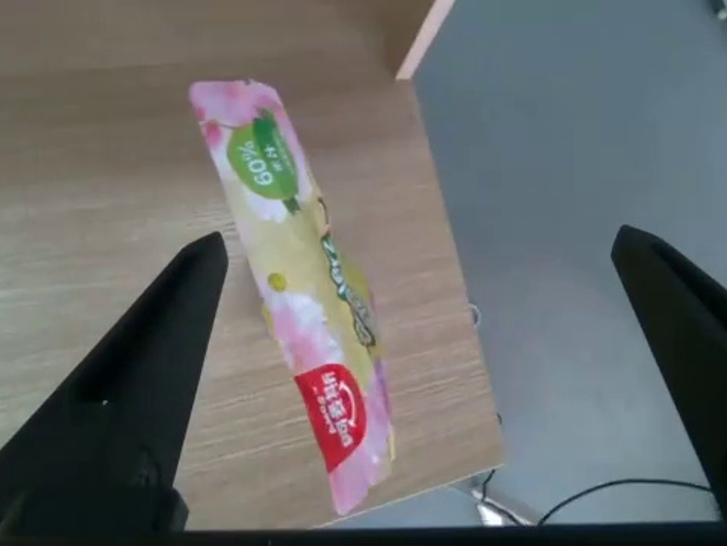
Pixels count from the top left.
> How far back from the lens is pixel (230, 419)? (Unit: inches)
13.8 in.
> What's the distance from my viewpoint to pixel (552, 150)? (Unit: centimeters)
134.5 cm.
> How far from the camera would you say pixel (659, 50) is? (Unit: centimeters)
147.6 cm.
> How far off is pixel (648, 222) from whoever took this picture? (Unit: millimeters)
1390 mm.
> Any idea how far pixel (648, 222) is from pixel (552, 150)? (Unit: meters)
0.361 m.
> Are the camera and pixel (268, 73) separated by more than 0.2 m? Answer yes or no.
Yes.
